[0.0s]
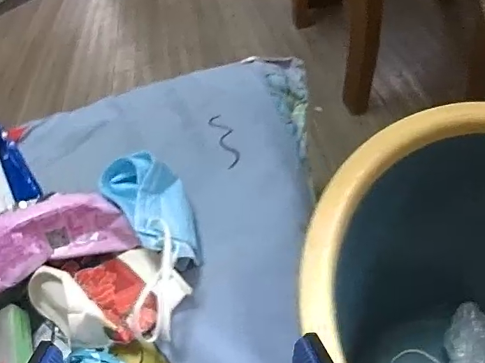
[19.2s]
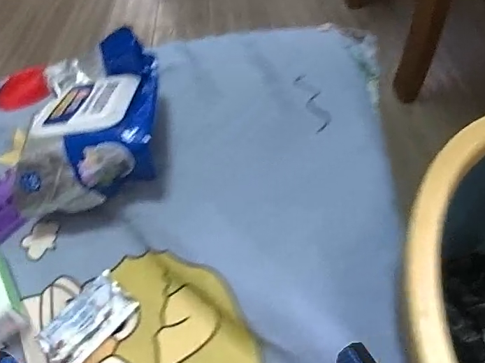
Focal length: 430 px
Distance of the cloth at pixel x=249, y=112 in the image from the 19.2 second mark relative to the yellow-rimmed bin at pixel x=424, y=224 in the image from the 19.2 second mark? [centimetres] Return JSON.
{"answer_cm": 14.8}
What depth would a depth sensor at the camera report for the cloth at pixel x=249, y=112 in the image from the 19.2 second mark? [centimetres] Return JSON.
{"answer_cm": 28.7}
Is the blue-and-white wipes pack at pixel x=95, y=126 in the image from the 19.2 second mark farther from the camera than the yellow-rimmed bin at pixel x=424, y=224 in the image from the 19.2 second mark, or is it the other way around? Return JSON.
{"answer": "blue-and-white wipes pack"}
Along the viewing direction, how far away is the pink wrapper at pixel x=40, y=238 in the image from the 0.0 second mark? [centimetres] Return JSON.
{"answer_cm": 25.2}
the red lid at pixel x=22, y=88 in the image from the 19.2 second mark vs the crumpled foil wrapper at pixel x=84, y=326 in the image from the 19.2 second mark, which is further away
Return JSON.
{"answer": "red lid"}
